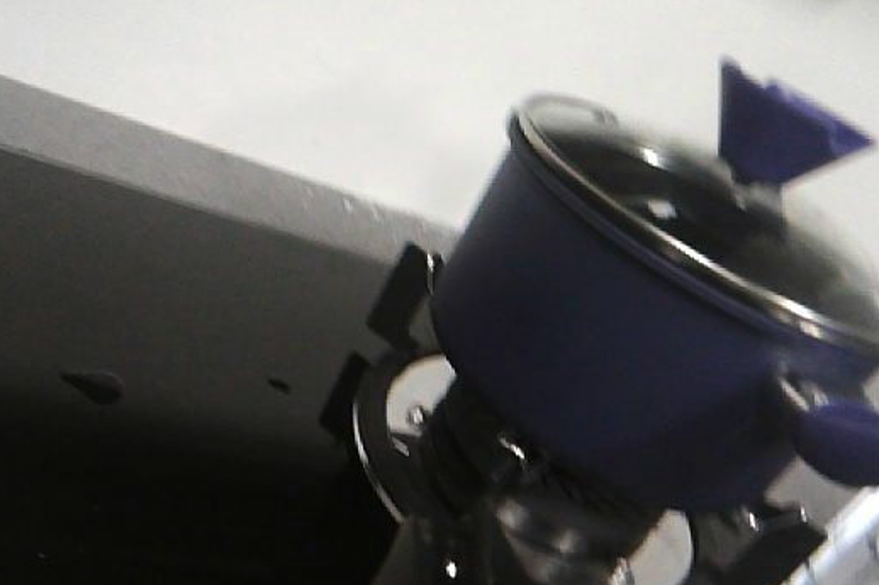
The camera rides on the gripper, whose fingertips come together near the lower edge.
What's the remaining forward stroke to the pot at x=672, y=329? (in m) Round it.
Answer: 0.14
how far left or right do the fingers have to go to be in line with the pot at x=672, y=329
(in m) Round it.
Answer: right 0.07
